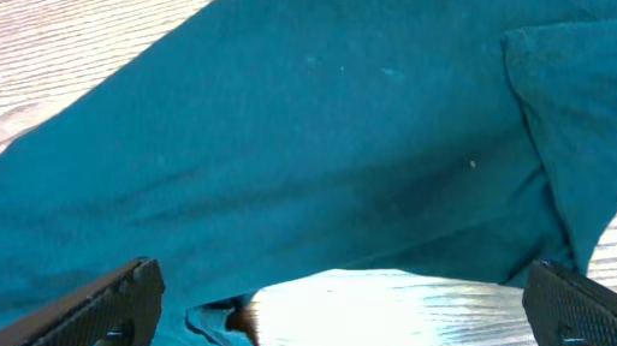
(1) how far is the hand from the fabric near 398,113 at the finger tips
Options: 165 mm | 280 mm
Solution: 165 mm
